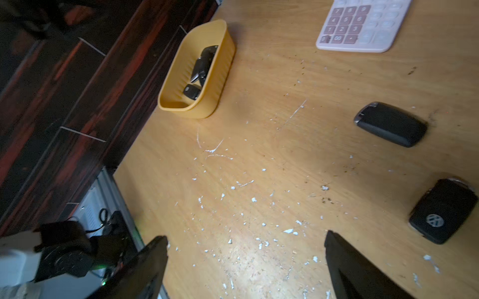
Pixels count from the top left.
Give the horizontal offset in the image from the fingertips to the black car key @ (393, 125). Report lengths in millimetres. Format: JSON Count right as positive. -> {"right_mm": 196}
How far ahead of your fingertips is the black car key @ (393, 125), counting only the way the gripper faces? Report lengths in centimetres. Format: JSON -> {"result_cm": 14.8}
